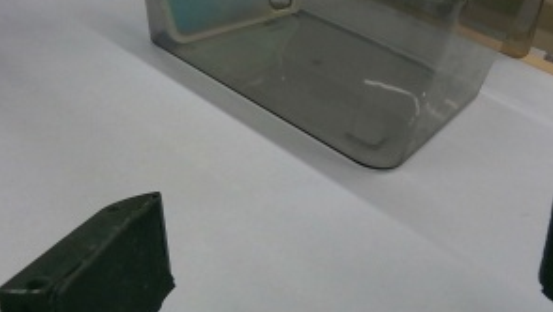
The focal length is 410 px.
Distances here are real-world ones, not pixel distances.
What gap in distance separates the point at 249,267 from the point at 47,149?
0.423 feet

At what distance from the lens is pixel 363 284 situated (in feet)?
0.566

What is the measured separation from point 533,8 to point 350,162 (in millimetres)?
201

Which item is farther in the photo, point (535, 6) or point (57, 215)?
point (535, 6)

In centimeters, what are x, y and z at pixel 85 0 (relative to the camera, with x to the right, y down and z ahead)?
(-16.4, -13.5, 38.3)

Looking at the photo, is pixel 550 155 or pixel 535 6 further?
pixel 535 6

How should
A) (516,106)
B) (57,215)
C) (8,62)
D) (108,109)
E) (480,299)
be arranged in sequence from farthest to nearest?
(516,106) → (8,62) → (108,109) → (57,215) → (480,299)

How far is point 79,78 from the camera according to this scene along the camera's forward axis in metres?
0.284

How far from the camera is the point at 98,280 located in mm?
67

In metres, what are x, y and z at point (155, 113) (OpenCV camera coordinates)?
(-0.073, -0.025, 0.260)

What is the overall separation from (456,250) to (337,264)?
62 mm

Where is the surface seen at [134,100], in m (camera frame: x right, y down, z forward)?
(-0.087, -0.034, 0.268)

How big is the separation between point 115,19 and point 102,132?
159 millimetres

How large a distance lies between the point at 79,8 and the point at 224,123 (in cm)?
20.3

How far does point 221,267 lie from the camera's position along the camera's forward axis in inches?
6.90

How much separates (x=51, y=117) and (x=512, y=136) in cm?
29.7

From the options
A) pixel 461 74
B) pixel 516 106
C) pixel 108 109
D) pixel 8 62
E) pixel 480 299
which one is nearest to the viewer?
pixel 480 299

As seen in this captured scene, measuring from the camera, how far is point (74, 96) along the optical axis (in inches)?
10.48

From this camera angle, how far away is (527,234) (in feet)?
0.668

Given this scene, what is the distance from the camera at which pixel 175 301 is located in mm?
162

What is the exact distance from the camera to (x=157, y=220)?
0.085 meters

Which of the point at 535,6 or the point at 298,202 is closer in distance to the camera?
the point at 298,202

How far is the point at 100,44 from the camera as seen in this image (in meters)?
0.323
